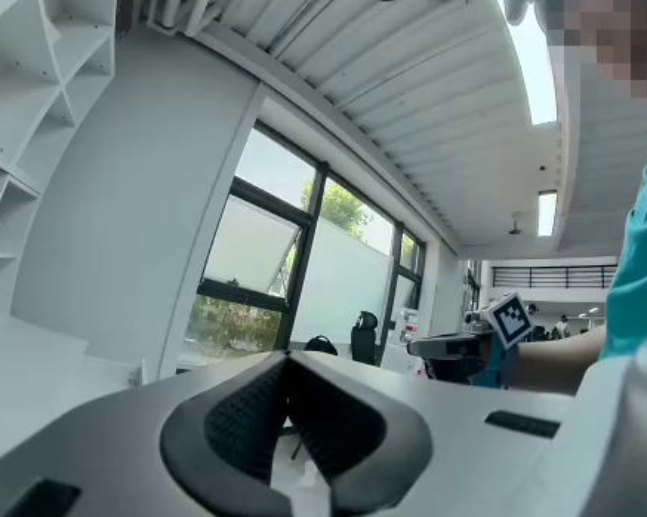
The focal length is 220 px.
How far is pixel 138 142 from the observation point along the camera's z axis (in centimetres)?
91.6

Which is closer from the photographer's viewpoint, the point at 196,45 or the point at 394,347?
the point at 196,45

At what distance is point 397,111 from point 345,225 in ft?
4.414

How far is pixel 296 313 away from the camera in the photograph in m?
2.163

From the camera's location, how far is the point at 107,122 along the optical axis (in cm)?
77.2

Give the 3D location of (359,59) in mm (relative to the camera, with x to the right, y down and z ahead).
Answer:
(335, -1535, 1398)

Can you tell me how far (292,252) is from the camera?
2.180 meters

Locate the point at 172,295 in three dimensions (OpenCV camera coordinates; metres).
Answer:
(-0.850, 0.224, 1.091)

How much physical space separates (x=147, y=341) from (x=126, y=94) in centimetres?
149.8

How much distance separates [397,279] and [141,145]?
3.375 meters

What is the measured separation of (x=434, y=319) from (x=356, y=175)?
9.311ft

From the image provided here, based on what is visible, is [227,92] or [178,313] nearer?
[178,313]

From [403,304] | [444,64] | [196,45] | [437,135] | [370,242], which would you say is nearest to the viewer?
[196,45]

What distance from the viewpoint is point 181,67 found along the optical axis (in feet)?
3.376

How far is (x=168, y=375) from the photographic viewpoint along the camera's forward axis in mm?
1045

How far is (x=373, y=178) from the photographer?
2.482m

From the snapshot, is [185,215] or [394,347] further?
[394,347]

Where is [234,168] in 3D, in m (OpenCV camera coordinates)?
(-0.583, -0.609, 1.345)

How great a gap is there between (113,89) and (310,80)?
1551 mm

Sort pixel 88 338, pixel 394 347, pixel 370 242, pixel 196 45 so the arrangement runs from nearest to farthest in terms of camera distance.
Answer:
pixel 88 338
pixel 196 45
pixel 394 347
pixel 370 242

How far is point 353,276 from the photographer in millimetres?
2737

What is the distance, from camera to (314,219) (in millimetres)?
2183

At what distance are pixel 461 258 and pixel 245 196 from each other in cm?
481.3
